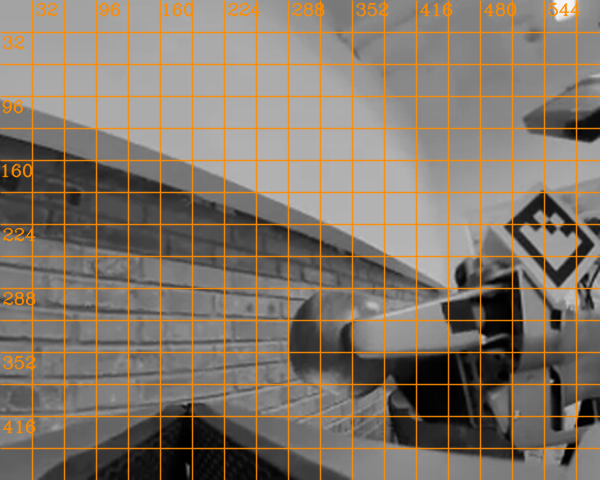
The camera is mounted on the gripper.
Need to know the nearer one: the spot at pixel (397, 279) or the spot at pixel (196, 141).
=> The spot at pixel (196, 141)
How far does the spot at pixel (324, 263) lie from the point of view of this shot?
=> 1098 millimeters
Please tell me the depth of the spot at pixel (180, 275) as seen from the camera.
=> 576 millimeters
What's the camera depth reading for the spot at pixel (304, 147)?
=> 871 millimeters
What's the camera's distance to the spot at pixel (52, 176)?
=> 388 millimeters
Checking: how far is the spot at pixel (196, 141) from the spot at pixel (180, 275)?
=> 272 millimeters
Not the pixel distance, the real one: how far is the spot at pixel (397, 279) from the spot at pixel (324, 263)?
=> 901 millimeters
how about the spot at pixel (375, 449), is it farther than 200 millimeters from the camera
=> No
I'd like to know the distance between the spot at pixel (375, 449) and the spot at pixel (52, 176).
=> 564 millimeters
